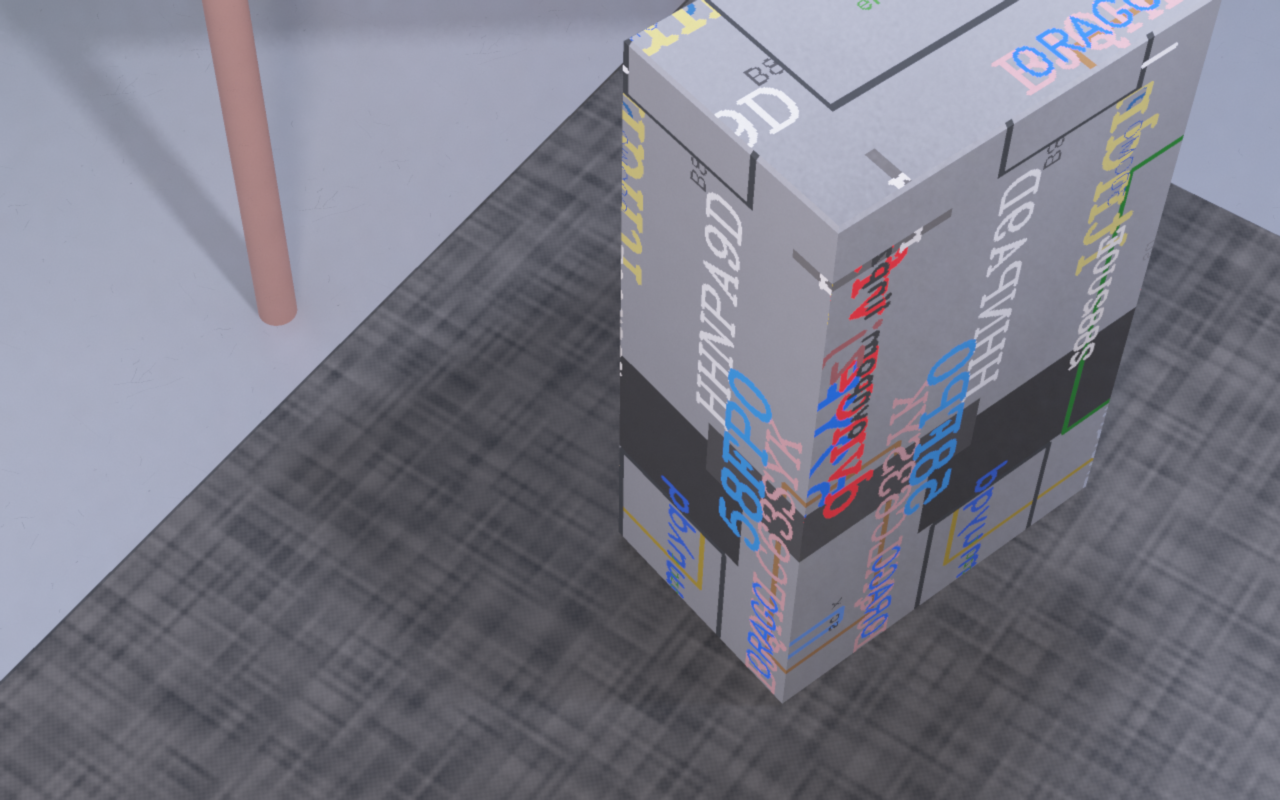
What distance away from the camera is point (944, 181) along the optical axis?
1.474 ft

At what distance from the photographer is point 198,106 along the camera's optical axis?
1856 millimetres

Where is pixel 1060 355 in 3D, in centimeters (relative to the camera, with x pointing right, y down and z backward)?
(9.5, -1.0, -54.2)

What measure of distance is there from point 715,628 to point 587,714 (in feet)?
0.124

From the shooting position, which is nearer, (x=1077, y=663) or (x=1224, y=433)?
(x=1077, y=663)

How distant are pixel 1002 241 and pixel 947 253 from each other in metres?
0.018

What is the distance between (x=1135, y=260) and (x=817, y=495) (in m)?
0.093

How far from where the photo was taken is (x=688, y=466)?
0.544 m

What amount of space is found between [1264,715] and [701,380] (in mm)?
166

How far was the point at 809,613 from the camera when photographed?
0.545 m

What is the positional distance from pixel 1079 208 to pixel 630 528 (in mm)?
151

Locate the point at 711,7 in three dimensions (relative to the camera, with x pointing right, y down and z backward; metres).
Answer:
(0.014, -0.076, -0.469)

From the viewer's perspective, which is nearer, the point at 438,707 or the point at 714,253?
the point at 714,253

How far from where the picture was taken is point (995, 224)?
18.72 inches

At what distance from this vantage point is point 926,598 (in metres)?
0.588

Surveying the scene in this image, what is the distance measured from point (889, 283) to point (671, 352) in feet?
0.236

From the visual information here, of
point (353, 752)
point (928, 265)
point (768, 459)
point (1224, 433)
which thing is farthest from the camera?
point (1224, 433)

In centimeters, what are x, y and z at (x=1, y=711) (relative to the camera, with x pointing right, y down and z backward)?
(-15.1, 7.3, -56.8)

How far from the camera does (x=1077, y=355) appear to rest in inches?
21.60

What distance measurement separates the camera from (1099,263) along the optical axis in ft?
1.713

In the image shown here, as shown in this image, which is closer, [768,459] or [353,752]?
[768,459]

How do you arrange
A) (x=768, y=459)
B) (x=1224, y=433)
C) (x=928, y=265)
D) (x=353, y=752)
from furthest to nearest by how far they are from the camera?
(x=1224, y=433) > (x=353, y=752) > (x=768, y=459) > (x=928, y=265)

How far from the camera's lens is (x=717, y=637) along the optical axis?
1.911 ft
